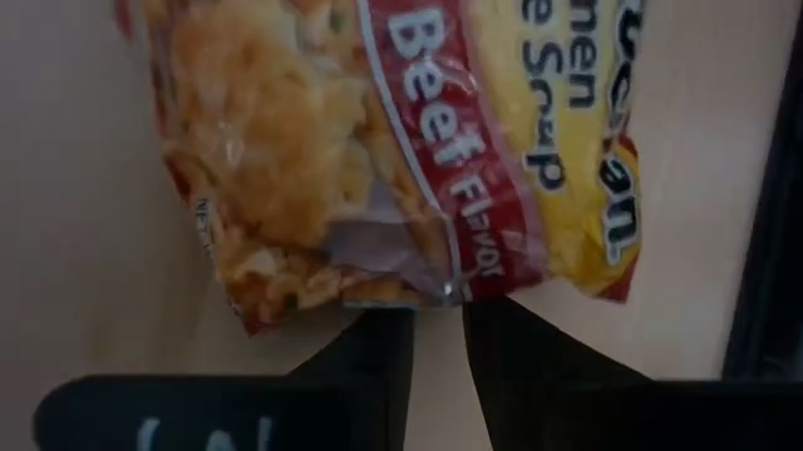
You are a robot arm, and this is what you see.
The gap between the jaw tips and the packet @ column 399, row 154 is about 58 mm.
